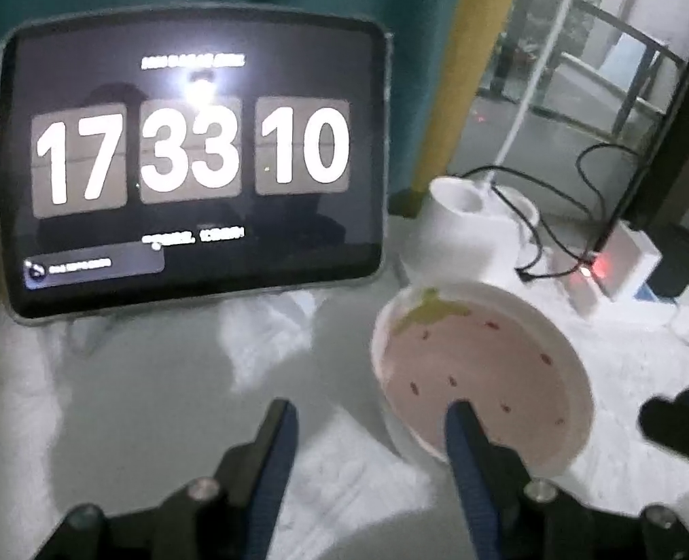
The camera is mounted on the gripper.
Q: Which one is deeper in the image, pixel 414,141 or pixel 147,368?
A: Pixel 414,141
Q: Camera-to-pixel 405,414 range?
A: 21.8 centimetres
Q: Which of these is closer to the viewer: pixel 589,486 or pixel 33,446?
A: Pixel 33,446
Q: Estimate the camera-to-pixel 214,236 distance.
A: 23.5 centimetres
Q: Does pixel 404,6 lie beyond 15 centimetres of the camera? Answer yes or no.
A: Yes
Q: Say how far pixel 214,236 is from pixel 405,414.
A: 14.8 centimetres
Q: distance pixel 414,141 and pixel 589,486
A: 26.7 centimetres
